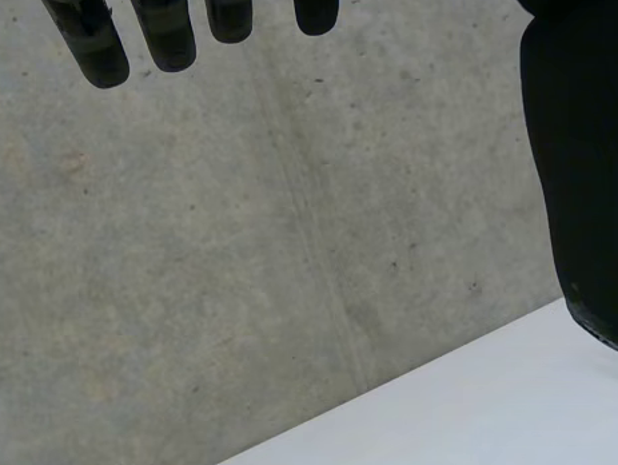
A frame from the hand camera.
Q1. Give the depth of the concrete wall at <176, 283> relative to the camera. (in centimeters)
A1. 65.6 centimetres

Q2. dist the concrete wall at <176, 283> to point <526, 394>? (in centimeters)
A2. 43.1 centimetres

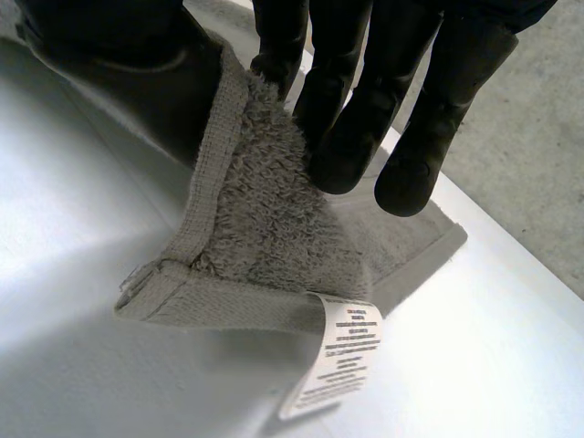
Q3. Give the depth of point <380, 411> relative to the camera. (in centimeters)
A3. 22.8 centimetres

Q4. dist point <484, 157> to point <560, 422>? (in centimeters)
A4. 39.0 centimetres

